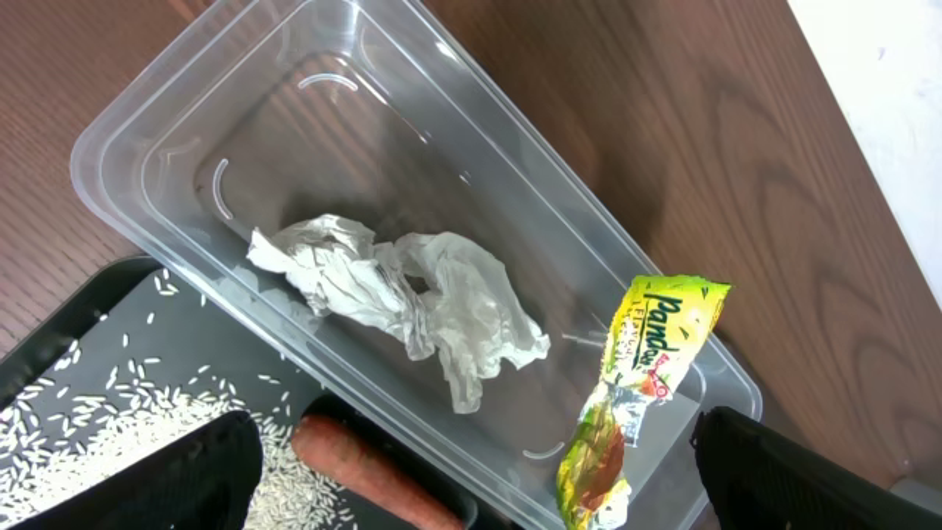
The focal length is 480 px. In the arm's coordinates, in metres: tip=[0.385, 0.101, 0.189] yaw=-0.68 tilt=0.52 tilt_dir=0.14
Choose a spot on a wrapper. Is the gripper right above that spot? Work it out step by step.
Wrapper: pixel (671, 304)
Where the gripper would land: (357, 303)
Gap right in the image ~ 0.139 m
Gap up in the image ~ 0.005 m
Image right, in the arm's axes = (cos(yaw), sin(yaw)) = (cos(-0.68), sin(-0.68)) = (0.778, -0.629)
Image up, in the arm's axes = (-sin(yaw), cos(yaw)) = (0.629, 0.778)
Move = gap right * image right + gap up * image up = 0.139 * (0.778, -0.629) + 0.005 * (0.629, 0.778) = (0.111, -0.084) m
Target = tip + move = (0.385, 0.101) + (0.111, -0.084) = (0.496, 0.017) m
Length of the move = sqrt(0.111**2 + (-0.084)**2) = 0.139 m
Lined up (within 0.02 m)? 0.139 >= 0.02, so no
